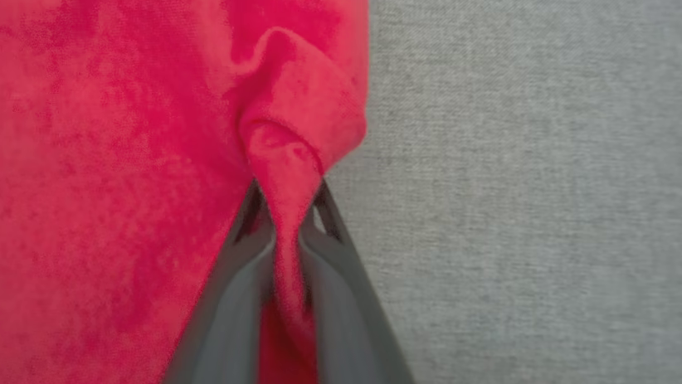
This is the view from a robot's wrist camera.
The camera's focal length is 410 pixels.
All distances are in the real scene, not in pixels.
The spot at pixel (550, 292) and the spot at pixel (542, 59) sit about 3 inches from each other.
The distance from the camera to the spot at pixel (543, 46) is 6 inches.
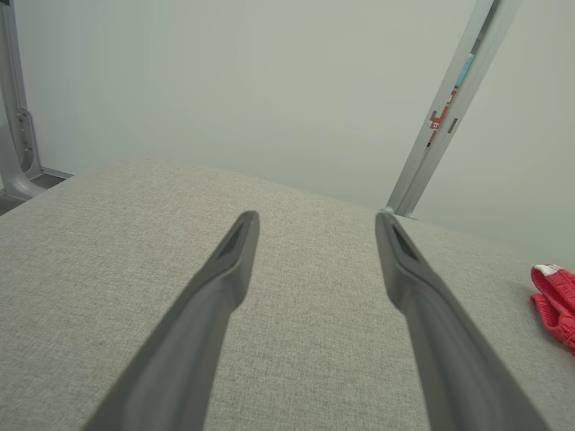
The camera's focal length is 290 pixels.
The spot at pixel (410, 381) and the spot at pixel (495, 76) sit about 26 inches from each other.
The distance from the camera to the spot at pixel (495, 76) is 22 inches.
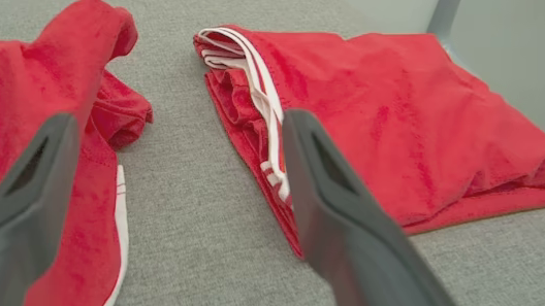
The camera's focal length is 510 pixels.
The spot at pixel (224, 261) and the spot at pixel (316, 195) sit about 7 inches from each other.
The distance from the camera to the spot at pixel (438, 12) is 41 inches.
